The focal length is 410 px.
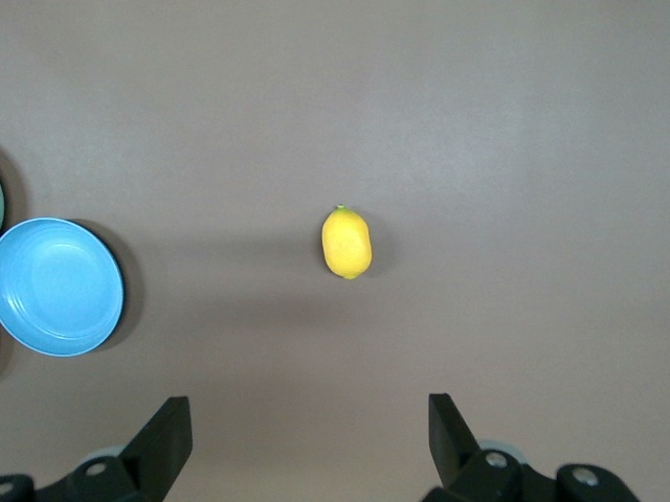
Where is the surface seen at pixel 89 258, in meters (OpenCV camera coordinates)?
(-0.347, 0.009, 0.563)

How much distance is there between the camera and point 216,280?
56.1 centimetres

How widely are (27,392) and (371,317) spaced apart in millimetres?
535

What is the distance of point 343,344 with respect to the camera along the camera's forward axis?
0.559 meters

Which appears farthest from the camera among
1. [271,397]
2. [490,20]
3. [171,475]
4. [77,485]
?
[271,397]

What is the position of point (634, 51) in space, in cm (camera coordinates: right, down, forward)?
(35.3, -23.9, 47.7)

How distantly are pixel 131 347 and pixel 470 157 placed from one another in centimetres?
54.0

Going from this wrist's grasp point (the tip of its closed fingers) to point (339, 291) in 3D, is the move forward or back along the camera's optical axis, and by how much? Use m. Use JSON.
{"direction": "forward", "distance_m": 0.385}

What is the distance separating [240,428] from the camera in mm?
591

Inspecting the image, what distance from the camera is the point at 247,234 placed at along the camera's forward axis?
548mm

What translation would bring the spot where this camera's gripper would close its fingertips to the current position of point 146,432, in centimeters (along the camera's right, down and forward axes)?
(-4.7, -0.5, -4.3)

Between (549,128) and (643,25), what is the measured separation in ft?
0.494

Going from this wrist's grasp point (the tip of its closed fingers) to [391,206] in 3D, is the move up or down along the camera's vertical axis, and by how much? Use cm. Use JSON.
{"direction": "up", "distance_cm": 12.0}

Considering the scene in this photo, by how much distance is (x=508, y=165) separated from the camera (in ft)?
1.665

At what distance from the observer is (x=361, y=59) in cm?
50.4

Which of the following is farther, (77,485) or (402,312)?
(402,312)

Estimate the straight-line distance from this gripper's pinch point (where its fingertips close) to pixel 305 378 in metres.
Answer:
0.425

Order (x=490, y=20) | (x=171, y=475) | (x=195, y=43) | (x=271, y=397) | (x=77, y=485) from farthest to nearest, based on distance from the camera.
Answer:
(x=271, y=397) → (x=195, y=43) → (x=490, y=20) → (x=171, y=475) → (x=77, y=485)

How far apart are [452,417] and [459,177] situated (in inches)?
16.95

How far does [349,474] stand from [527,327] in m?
0.328

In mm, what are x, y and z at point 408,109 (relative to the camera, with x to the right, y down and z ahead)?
(89, -180, 508)

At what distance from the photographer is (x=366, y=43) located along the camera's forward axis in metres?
0.501

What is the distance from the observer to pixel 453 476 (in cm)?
11.6

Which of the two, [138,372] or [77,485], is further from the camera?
[138,372]

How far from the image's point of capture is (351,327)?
0.555m

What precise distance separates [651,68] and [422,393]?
19.46 inches

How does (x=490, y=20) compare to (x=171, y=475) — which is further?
(x=490, y=20)
